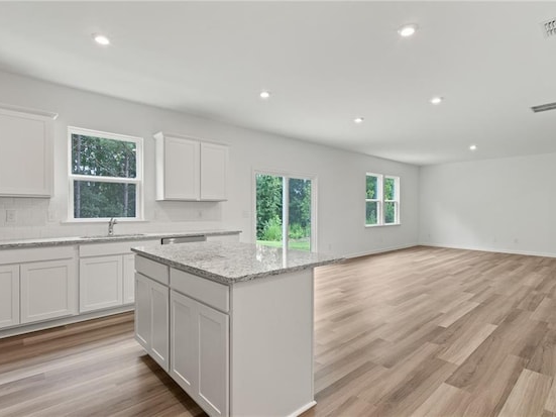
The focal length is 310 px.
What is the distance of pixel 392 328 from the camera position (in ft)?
10.3

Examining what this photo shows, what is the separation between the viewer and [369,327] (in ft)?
10.4

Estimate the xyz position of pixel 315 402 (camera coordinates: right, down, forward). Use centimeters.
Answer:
(24, 122, 196)

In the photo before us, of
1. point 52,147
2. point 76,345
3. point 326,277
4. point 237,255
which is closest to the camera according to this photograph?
point 237,255

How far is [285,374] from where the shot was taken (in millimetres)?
1804

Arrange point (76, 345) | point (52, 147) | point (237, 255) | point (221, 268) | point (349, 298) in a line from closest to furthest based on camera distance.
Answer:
point (221, 268), point (237, 255), point (76, 345), point (52, 147), point (349, 298)

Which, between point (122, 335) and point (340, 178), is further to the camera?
point (340, 178)

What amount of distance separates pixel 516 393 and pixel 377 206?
6.77m

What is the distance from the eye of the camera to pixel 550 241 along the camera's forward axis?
24.8 ft

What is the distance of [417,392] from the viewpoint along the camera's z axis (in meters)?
2.07

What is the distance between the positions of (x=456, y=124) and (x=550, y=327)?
3.26m

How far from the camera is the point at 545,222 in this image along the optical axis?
25.0 feet

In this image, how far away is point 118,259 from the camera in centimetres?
358

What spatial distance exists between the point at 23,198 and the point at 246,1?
10.2 feet

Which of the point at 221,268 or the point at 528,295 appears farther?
the point at 528,295

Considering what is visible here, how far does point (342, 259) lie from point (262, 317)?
66cm

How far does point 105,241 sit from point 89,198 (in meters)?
0.80

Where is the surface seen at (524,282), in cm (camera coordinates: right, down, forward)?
(399, 120, 499)

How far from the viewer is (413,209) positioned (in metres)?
9.72

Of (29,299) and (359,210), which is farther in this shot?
(359,210)

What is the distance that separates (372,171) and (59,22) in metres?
7.11

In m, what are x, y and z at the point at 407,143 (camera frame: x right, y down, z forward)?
(2.75, -1.37, 6.61)

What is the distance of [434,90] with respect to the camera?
3612 millimetres
